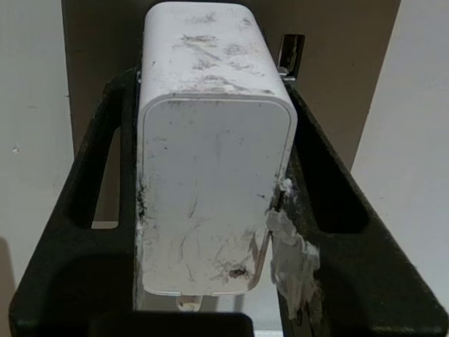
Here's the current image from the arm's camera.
Input: To crop the grey wall socket out of this picture while leaving the white adapter in, which edge, right or left, should the crop come from? Format: JSON
Output: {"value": "right"}
Input: Told to pick the object farther left in the photo, which should the robot choose: the white adapter or the grey wall socket? Format: JSON
Output: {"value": "the white adapter"}
